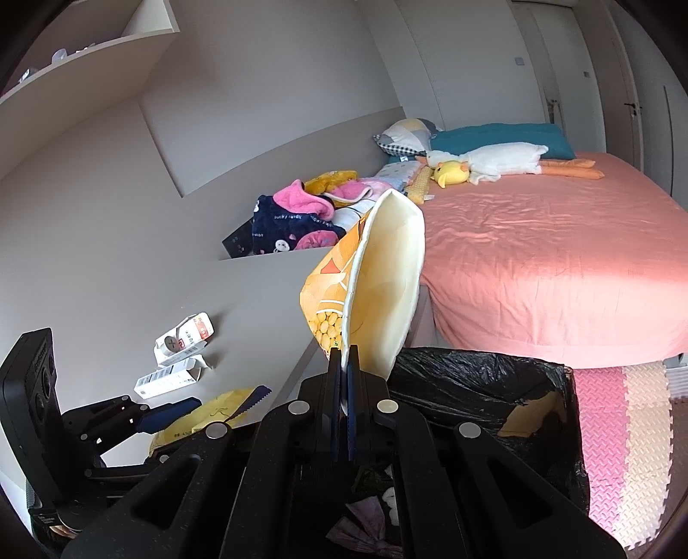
distance from camera to the spot at (204, 311): 48.8 centimetres
camera-to-spot at (127, 240) distance: 47.2 centimetres
proximity winner the spot at (429, 114) vs the spot at (355, 500): the spot at (355, 500)
the spot at (425, 327) z-depth: 78.0 centimetres
further back: the spot at (425, 112) or the spot at (321, 513): the spot at (425, 112)
